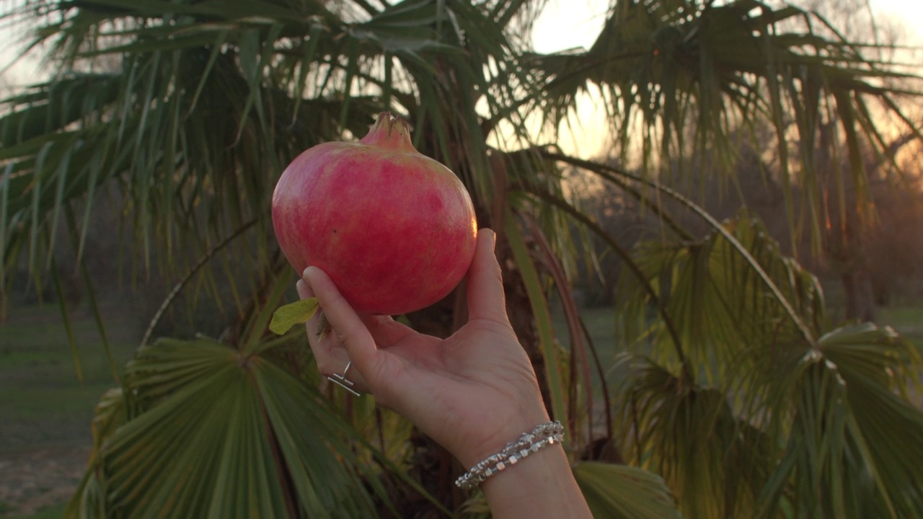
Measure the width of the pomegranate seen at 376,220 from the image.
I'd estimate 10.2 cm.
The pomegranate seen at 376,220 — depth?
Roughly 52.2 cm from the viewpoint.
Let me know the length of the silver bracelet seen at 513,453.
Around 6.5 cm long.
